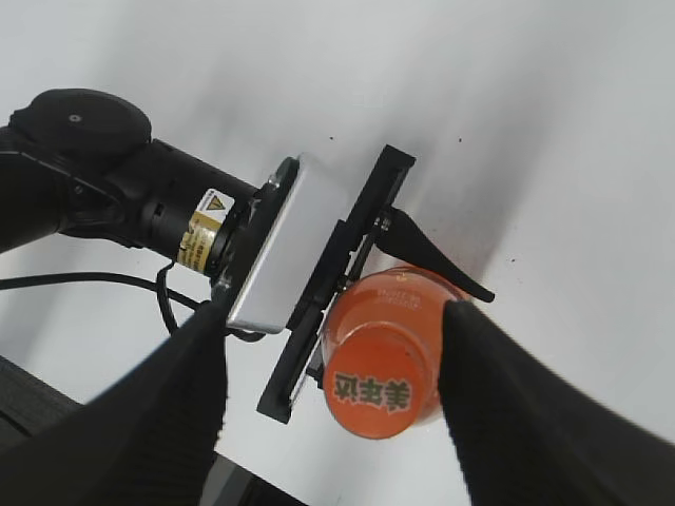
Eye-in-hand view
(1) sideways move needed to align with the orange cap? (Unit: centimetres)
Solution: right 1.2 cm
(2) Tell me the gap between the fingertips and the yellow warning sticker at <209, 215>. (Unit: centimetres)
Solution: about 15.4 cm
(3) how much further forward from the jaw tips to the bottle
(Unit: centimetres)
Solution: about 3.1 cm
(4) For the bottle, what's the left/right correction for the gripper? (Unit: centimetres)
Solution: right 1.5 cm
(5) How far forward of the tool tip is the orange cap, along the tool axis? (Unit: centimetres)
Solution: about 1.3 cm
